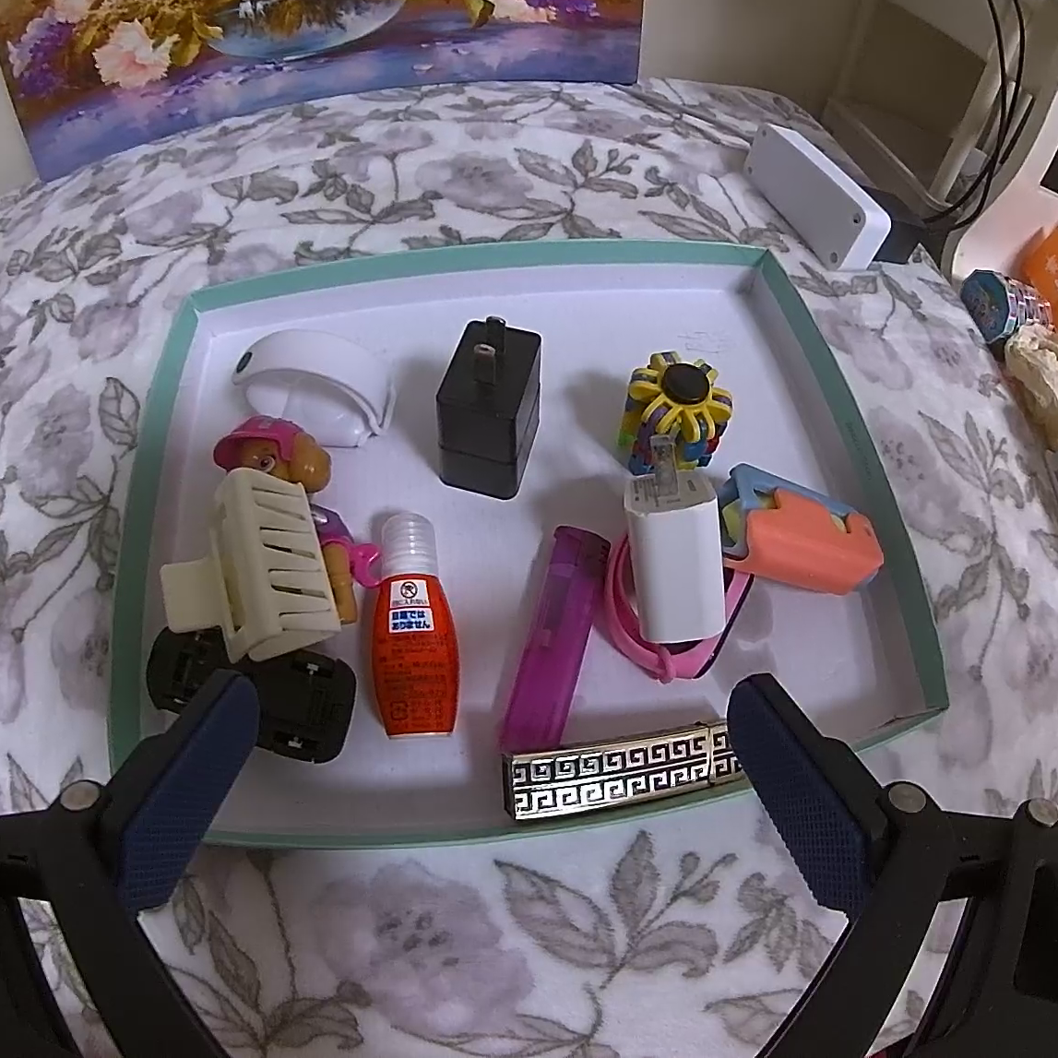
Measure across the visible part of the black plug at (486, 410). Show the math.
Actual size ~ 6.2 cm
Edges: (466, 491), (507, 326)
Size in pixels = sqrt((507 - 466)**2 + (491 - 326)**2) = 170 px
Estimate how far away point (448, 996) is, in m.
0.139
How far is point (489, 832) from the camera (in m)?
0.153
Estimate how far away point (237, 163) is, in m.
0.336
